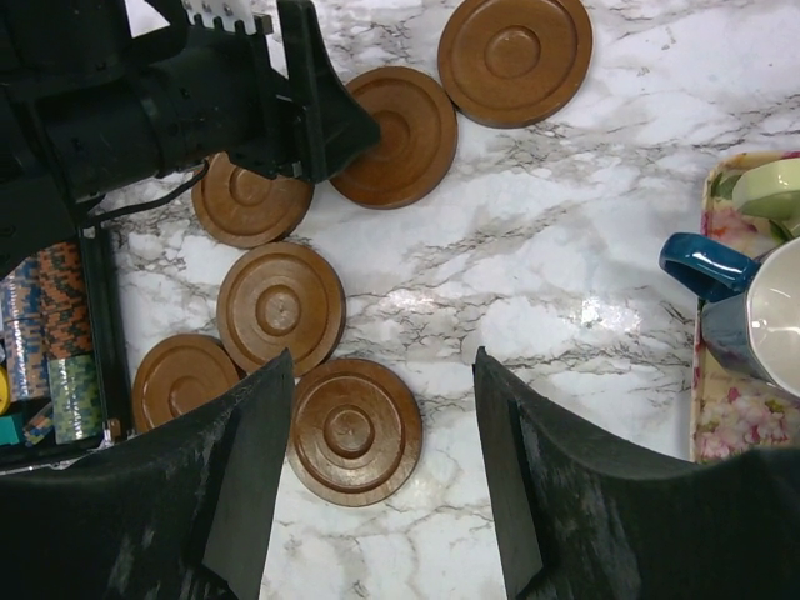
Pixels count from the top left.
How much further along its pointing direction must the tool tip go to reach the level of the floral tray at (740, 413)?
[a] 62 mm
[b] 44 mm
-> a
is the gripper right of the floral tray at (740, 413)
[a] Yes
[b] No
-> b
